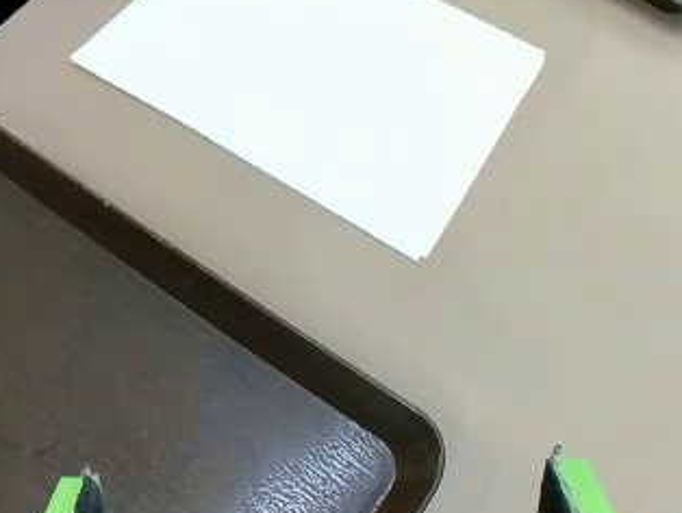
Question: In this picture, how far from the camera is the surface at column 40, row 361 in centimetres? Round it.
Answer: approx. 43 centimeters

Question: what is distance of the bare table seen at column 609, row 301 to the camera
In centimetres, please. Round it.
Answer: approx. 50 centimeters

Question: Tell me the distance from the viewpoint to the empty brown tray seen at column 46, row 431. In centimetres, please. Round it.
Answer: approx. 42 centimeters

